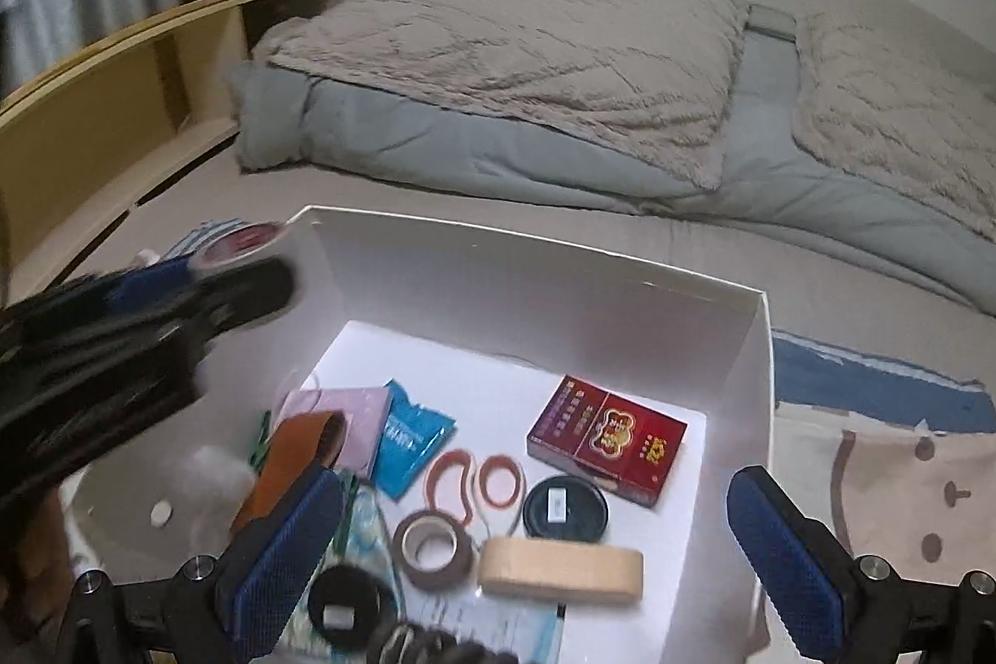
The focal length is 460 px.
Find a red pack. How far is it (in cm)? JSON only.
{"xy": [592, 432], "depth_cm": 27.5}
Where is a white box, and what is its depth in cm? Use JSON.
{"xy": [477, 318], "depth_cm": 31.7}
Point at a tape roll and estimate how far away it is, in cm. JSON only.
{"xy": [423, 526], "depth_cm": 22.5}
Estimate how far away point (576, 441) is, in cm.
27.1
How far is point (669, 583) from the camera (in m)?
0.230
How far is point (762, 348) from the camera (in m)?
0.208
